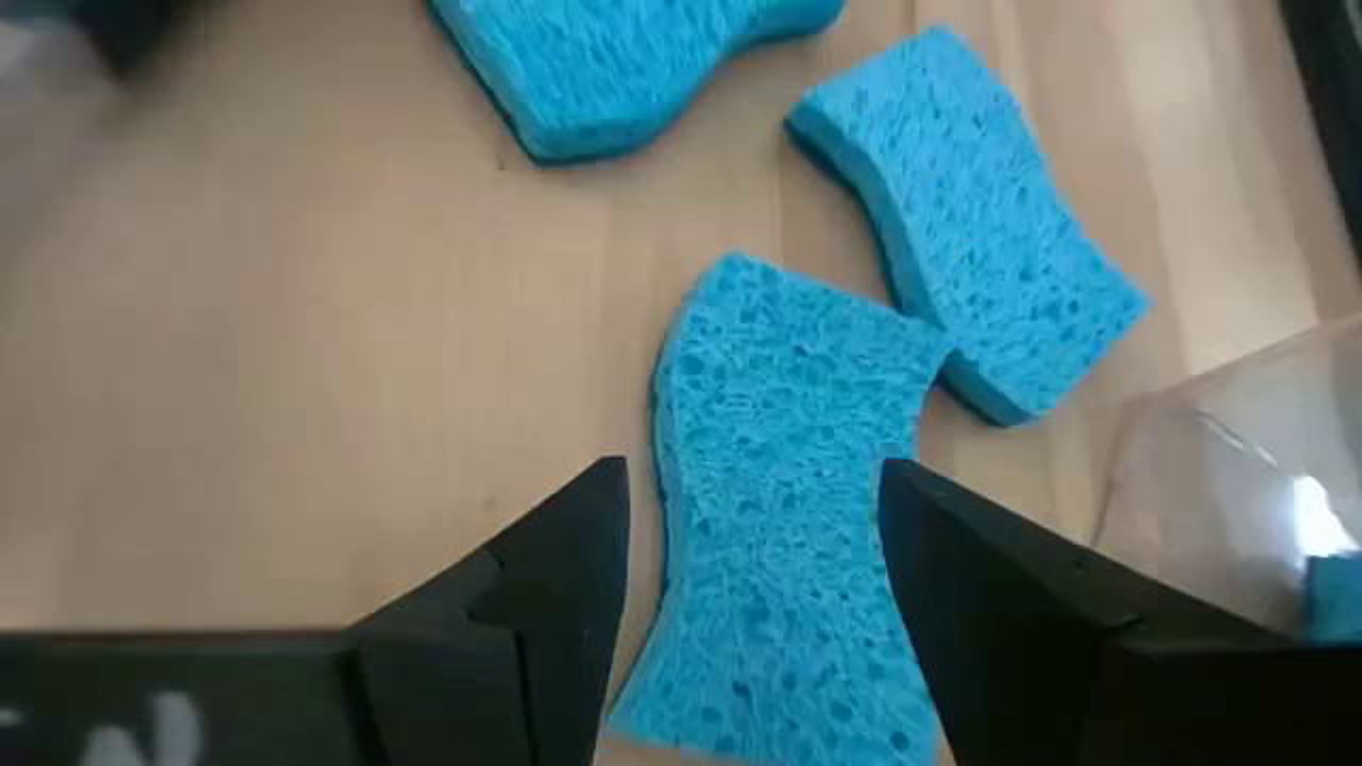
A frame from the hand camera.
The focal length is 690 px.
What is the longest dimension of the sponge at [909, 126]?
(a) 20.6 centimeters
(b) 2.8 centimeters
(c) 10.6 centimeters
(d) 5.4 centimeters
c
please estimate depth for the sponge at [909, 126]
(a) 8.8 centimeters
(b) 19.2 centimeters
b
